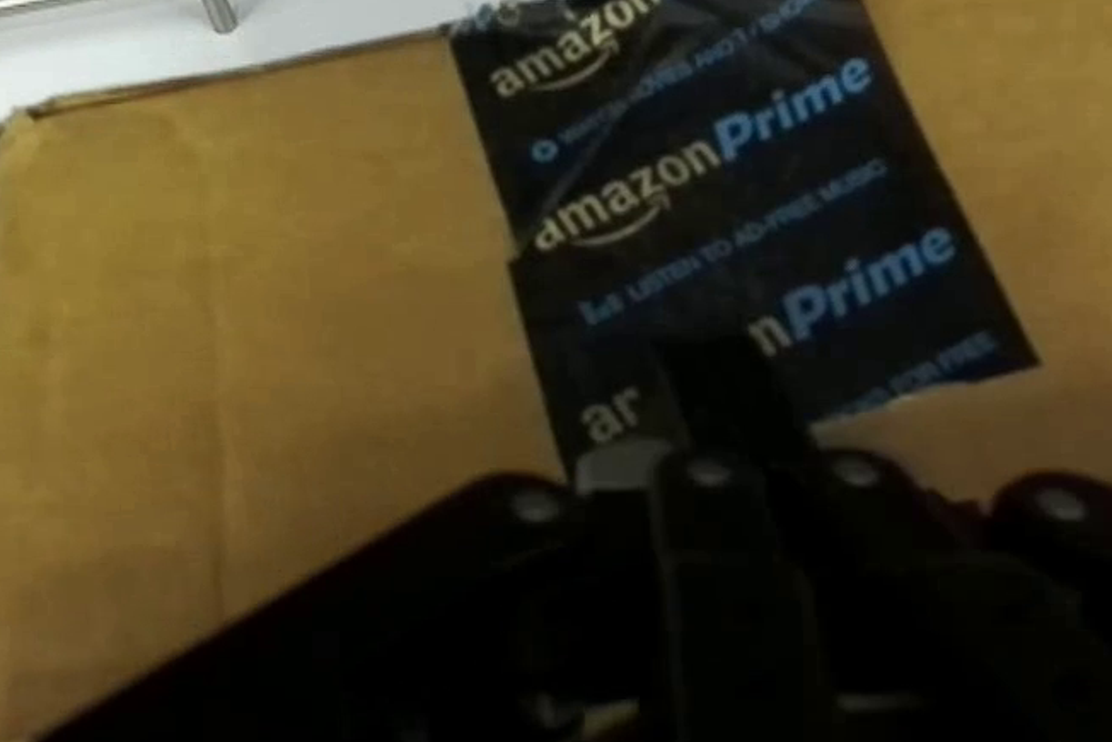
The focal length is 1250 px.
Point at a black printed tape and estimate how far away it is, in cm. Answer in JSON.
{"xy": [715, 171], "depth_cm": 18.3}
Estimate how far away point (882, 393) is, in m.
0.16
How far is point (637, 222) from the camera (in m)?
0.18
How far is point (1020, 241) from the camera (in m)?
0.17
